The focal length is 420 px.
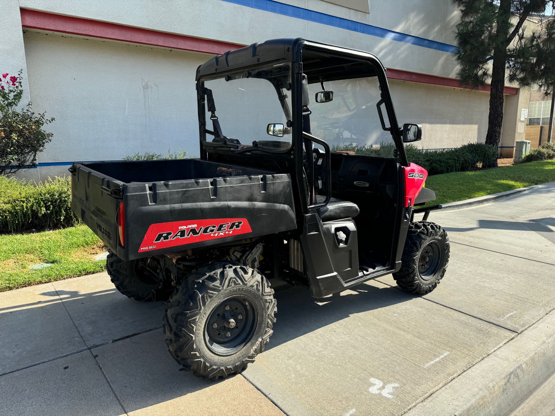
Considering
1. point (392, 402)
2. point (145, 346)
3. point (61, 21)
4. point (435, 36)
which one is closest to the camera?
point (392, 402)

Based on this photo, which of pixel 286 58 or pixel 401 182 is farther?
pixel 401 182

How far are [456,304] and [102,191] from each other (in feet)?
10.9

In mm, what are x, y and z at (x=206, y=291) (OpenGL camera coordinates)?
(-454, -534, -2701)

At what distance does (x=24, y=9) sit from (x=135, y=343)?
272 inches

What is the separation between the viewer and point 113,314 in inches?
151

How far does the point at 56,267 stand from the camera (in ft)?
15.8

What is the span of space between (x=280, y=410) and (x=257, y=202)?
51.8 inches

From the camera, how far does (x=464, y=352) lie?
10.5 feet

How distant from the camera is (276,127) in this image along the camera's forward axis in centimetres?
316

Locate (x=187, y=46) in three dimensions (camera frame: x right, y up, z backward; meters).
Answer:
(-1.99, 3.59, -9.31)

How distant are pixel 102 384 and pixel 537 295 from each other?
4.08 meters

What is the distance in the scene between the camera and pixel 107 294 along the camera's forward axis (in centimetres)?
431

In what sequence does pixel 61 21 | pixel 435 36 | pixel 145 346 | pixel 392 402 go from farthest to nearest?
pixel 435 36 → pixel 61 21 → pixel 145 346 → pixel 392 402

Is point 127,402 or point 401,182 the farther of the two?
point 401,182

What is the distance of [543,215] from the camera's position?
7887 millimetres

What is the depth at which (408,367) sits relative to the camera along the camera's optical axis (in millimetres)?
3014

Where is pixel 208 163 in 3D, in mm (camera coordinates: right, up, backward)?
(-650, 417, -3977)

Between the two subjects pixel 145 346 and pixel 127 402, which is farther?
pixel 145 346

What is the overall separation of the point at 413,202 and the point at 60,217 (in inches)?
195

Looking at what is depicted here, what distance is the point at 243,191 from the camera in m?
2.79

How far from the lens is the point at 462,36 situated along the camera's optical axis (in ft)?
45.9

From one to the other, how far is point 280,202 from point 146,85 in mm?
7321
